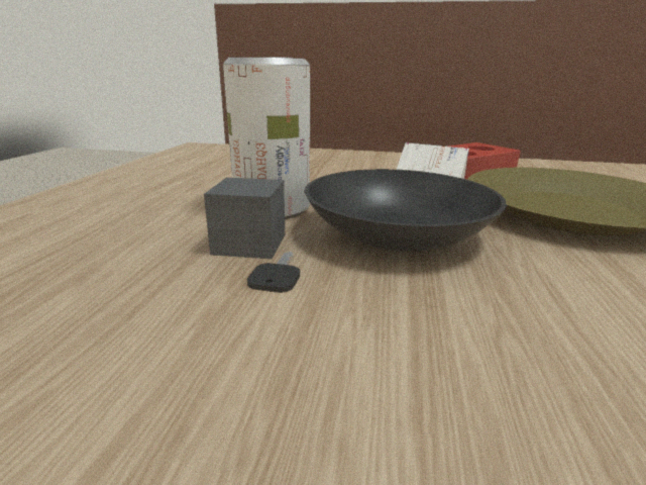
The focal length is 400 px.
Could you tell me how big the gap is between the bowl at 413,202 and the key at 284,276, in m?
0.031m
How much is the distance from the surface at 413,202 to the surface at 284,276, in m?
0.160m
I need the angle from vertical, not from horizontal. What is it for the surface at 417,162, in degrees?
49°
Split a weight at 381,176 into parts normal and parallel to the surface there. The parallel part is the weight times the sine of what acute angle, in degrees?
59°
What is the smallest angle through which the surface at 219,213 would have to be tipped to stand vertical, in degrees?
0°
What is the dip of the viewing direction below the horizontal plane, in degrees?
23°
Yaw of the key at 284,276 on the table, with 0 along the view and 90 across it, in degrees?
12°
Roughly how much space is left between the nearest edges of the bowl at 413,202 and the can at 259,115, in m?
0.010m
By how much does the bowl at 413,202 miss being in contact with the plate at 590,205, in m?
0.016m
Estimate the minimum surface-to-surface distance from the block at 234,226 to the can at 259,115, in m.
0.024m
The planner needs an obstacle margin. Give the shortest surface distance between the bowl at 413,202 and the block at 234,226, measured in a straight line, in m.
0.014m
